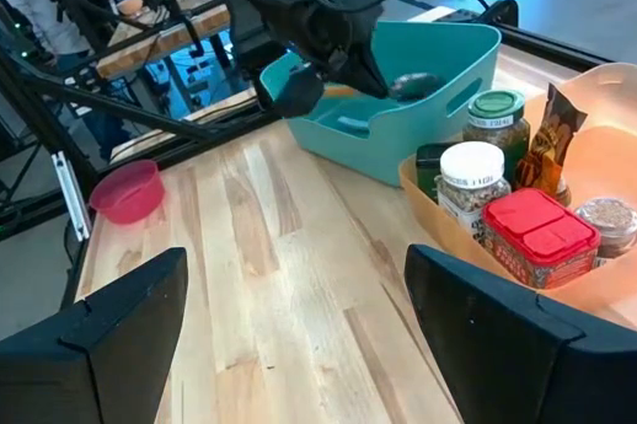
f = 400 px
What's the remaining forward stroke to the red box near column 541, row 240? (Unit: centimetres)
The red box near column 541, row 240 is 14.3 cm ahead.
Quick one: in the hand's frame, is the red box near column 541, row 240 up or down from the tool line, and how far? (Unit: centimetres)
The gripper should go 6.3 cm down.
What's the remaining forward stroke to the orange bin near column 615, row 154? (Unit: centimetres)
The orange bin near column 615, row 154 is 29.2 cm ahead.
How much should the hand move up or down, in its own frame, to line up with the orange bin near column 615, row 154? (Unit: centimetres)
The gripper should go 4.1 cm down.
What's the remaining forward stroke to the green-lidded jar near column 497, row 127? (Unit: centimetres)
The green-lidded jar near column 497, row 127 is 25.0 cm ahead.
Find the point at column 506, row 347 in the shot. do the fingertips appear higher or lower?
In the shot, the fingertips appear higher than the point at column 506, row 347.
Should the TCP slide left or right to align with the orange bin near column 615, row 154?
Should be right.
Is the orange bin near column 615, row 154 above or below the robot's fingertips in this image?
In the image, the orange bin near column 615, row 154 is above the robot's fingertips.
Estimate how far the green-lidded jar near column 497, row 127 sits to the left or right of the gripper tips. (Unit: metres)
0.188 m right or so.
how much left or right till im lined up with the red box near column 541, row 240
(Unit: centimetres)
Close to 17.3 cm right.
